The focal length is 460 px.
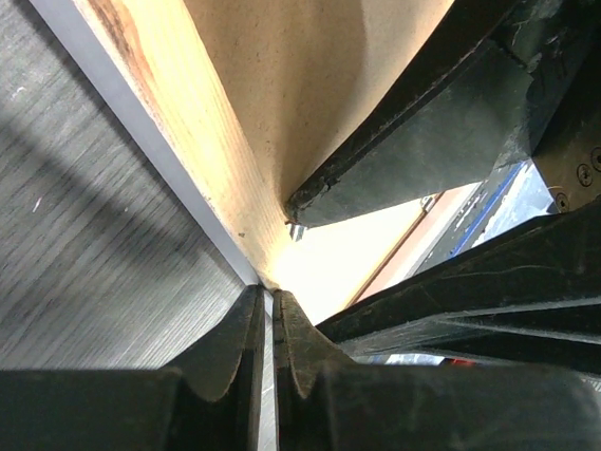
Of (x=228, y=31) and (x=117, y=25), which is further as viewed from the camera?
(x=228, y=31)

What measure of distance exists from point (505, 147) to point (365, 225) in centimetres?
8.1

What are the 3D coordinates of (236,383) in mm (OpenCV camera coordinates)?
(-10, 24, 69)

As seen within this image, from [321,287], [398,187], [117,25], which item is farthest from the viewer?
[321,287]

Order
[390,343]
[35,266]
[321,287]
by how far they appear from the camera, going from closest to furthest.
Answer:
[35,266], [390,343], [321,287]

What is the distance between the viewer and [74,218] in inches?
3.82

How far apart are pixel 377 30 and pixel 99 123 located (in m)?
0.088

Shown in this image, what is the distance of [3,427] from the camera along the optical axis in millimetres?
29

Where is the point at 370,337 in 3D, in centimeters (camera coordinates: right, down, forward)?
(1.6, 2.7, 10.9)

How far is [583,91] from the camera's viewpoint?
11.5 centimetres

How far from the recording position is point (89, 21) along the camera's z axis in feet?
0.207

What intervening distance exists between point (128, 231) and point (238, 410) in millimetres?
65

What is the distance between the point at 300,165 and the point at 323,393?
11.2 centimetres

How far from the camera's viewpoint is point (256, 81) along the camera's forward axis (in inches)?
4.28

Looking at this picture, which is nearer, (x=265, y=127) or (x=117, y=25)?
(x=117, y=25)

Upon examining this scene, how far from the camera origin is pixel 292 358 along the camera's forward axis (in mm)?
85

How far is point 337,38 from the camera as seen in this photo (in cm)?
12.5

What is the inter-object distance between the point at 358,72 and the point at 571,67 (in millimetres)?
56

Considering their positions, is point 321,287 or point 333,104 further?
point 321,287

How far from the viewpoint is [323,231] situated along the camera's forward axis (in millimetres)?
174

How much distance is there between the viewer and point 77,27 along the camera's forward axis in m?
0.069

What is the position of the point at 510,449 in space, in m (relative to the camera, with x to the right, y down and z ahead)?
(0.014, 0.015, 0.030)

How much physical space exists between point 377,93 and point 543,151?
0.054m
